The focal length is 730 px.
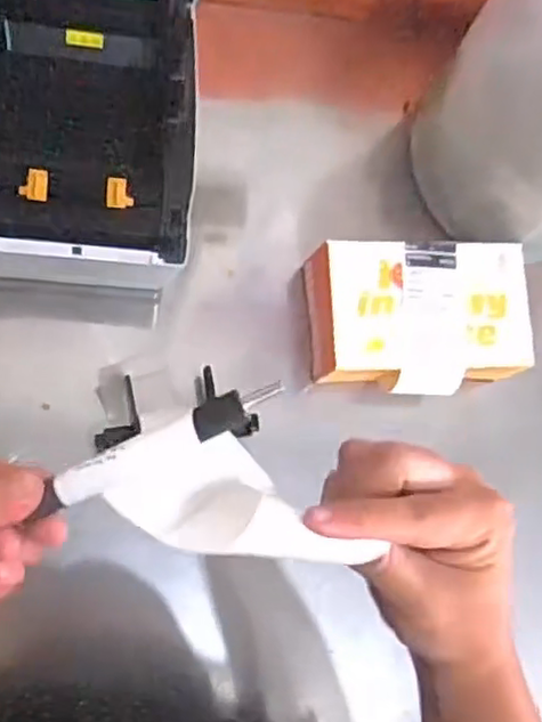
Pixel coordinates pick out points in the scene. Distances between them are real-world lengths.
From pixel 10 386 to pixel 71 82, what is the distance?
23.7cm

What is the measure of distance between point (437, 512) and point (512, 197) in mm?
412

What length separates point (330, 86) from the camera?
756 millimetres

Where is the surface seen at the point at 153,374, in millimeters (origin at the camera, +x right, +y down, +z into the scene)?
(-98, 13, 605)

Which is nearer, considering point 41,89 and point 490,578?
point 490,578

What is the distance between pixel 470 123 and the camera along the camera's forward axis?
635 mm

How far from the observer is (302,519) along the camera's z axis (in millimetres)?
297

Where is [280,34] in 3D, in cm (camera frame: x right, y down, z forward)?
(0.2, -29.0, 73.8)

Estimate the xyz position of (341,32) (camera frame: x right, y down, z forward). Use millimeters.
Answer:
(57, -286, 733)

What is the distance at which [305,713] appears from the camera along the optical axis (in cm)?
61.2

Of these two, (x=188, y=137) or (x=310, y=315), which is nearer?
(x=188, y=137)

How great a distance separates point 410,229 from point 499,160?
155mm

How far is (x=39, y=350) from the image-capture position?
617 millimetres

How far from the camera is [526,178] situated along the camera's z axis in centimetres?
63.1

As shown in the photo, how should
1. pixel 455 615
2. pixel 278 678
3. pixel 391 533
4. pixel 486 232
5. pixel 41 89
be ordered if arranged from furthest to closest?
pixel 486 232 → pixel 278 678 → pixel 41 89 → pixel 455 615 → pixel 391 533

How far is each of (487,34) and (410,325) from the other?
211 mm

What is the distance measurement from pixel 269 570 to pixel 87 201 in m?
0.35

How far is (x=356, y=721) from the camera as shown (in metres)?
0.59

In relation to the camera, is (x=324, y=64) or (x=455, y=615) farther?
(x=324, y=64)

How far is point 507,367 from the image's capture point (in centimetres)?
66.2

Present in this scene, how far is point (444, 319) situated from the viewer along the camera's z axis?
66.0cm

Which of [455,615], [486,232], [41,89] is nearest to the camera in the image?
[455,615]

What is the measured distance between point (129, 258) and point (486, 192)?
0.30m
